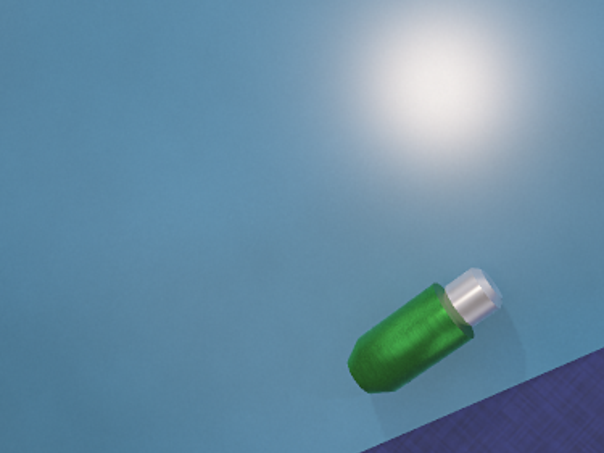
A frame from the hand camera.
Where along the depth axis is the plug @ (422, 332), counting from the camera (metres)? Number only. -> 0.202
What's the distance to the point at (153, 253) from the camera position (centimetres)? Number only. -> 25.8
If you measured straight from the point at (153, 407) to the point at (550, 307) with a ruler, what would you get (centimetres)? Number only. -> 14.4
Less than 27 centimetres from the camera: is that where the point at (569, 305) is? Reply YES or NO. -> YES
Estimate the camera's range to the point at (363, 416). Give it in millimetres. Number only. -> 230
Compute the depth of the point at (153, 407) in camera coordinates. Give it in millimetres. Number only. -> 259
